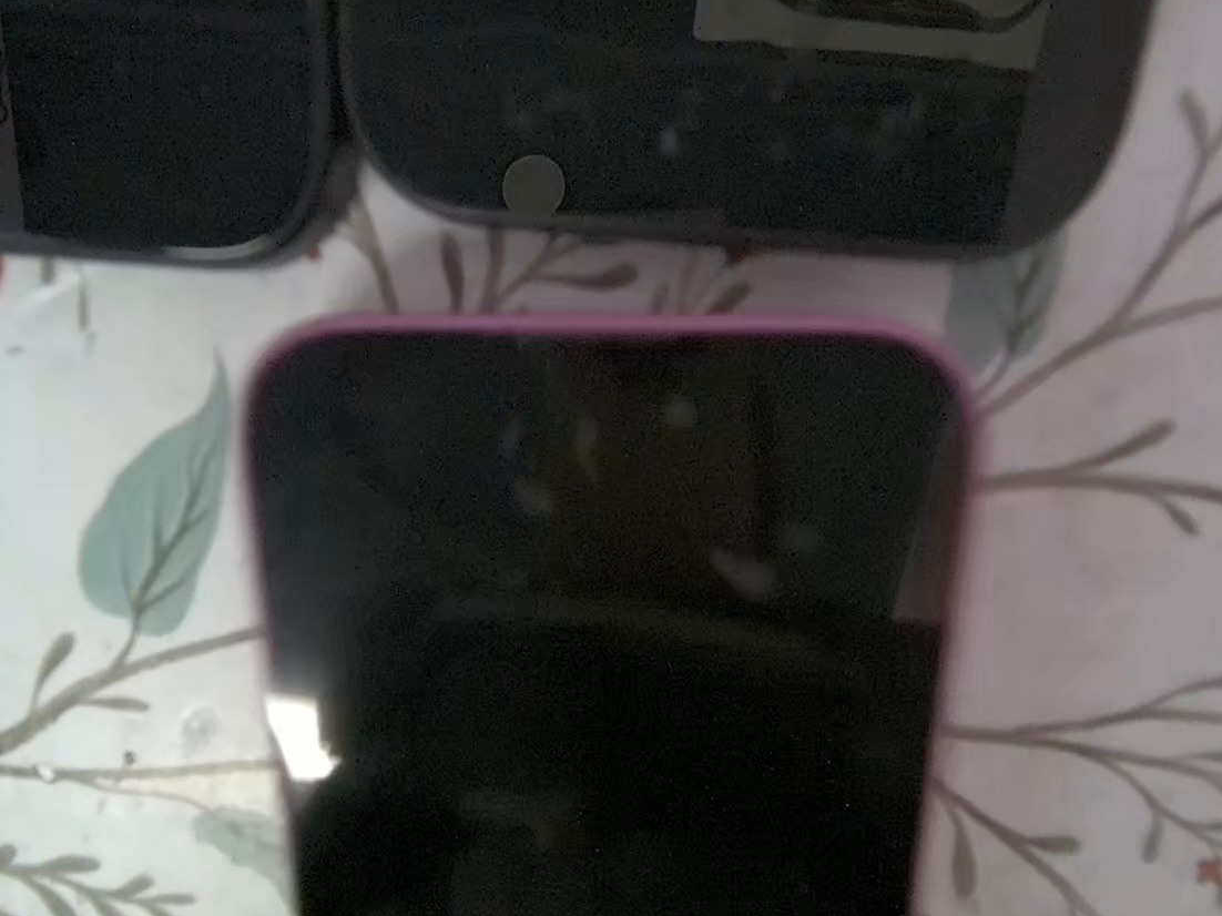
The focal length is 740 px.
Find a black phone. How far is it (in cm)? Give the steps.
Pixel: (718, 75)
Edges: (344, 80), (1132, 80)
Size in pixels = 1132 - 344 = 788 px
Actual size ≈ 7.0 cm
Depth = focal length × actual size / size in pixels = 740 × 7.0 / 788 = 6.6 cm
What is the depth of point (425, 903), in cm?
8.3
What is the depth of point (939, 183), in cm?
6.8
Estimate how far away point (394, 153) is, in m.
0.070
